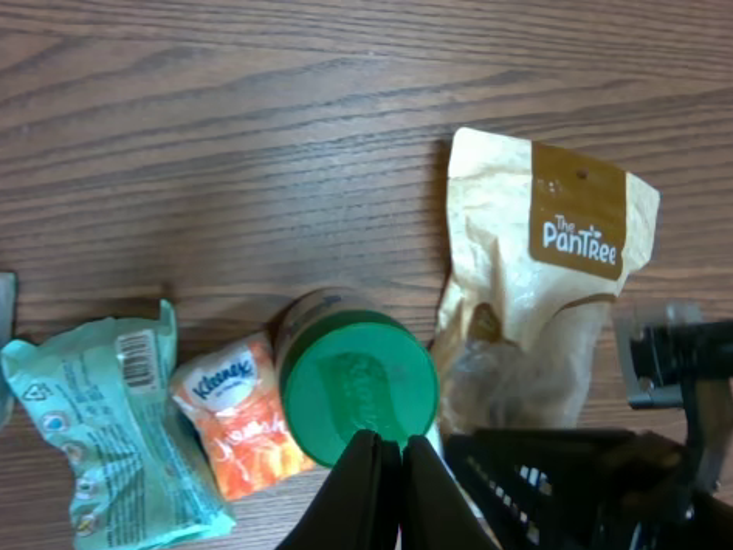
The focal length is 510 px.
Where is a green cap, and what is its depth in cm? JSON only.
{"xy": [357, 374], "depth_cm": 20.3}
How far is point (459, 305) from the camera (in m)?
0.295
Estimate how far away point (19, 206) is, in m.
0.238
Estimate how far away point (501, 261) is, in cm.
26.5
